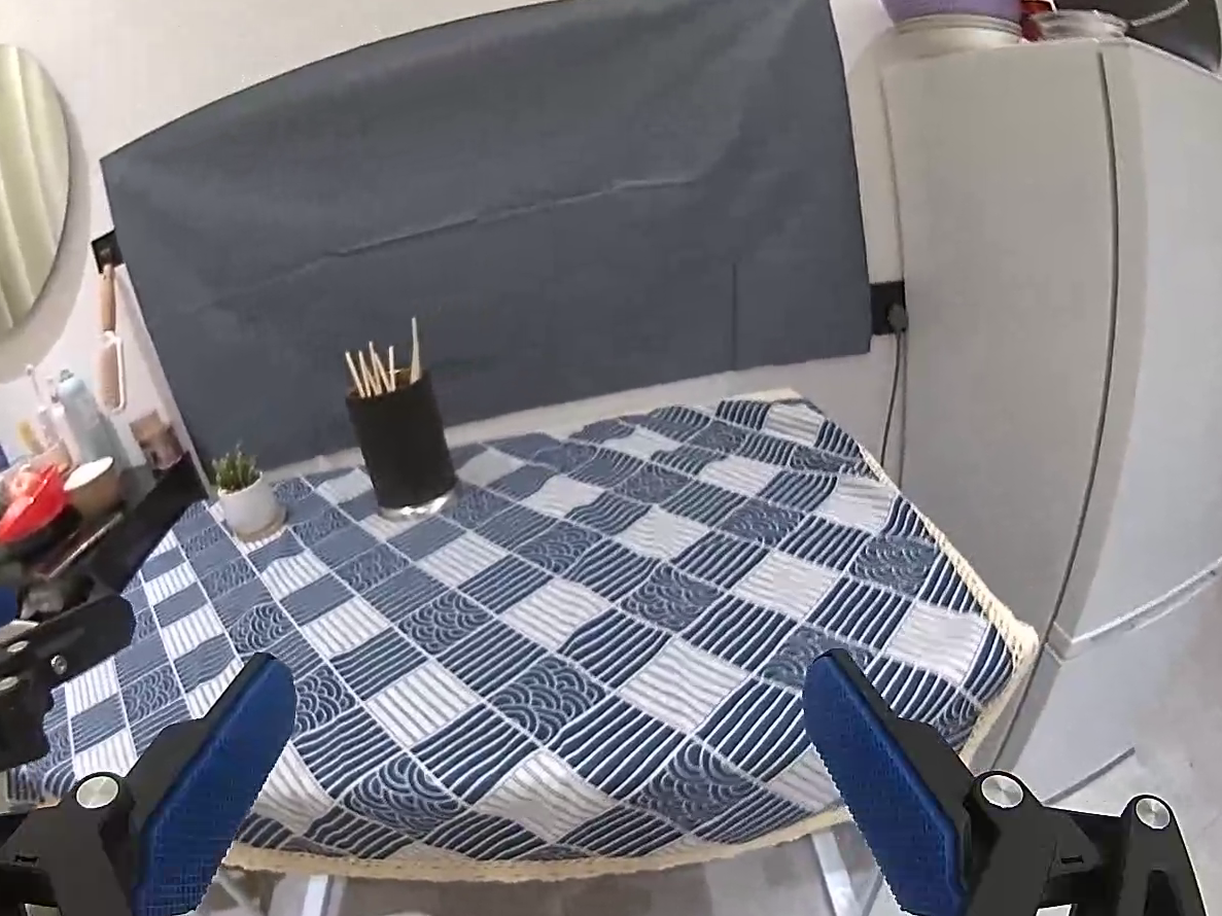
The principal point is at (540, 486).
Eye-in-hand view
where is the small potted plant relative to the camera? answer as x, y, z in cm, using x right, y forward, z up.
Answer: (-39.0, 78.0, -1.1)
